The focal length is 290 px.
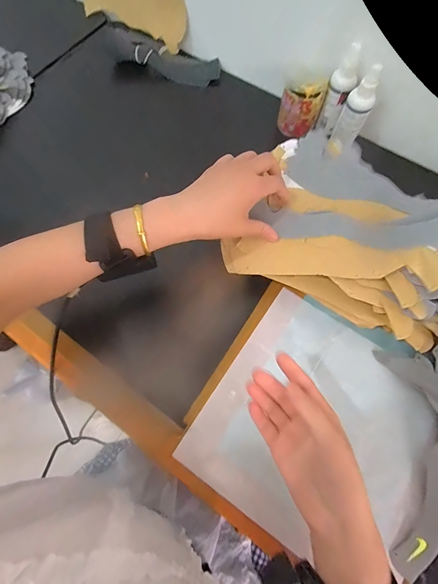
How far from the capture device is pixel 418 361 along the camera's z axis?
0.370 m

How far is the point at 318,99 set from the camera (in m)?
0.462

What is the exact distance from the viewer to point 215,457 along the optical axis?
0.352m

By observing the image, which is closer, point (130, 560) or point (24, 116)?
point (130, 560)

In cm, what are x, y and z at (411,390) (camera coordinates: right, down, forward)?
(23.6, 12.1, 36.1)

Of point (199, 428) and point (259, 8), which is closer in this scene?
point (199, 428)

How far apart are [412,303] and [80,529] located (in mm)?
385

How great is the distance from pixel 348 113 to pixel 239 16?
1366 mm

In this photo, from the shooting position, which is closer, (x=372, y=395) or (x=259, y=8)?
(x=372, y=395)

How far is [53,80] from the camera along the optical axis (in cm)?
56.9

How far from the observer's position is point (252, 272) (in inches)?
15.10

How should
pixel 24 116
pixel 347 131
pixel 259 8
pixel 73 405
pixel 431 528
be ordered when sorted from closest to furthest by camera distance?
1. pixel 431 528
2. pixel 347 131
3. pixel 24 116
4. pixel 73 405
5. pixel 259 8

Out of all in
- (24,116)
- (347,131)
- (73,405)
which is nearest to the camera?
(347,131)

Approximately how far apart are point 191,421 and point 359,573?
0.205m

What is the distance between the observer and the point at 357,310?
365 mm

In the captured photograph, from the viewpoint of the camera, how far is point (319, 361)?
0.387m

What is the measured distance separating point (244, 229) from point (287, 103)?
29.1 centimetres

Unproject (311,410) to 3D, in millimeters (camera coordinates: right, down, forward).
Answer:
(82, 106, 262)

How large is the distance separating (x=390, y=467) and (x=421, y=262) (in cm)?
24.2

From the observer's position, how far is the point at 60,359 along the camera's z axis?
1.279 feet

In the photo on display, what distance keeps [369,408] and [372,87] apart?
0.436 m

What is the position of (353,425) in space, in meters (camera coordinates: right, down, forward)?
(0.166, 0.165, 0.362)

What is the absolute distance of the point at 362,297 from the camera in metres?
0.355
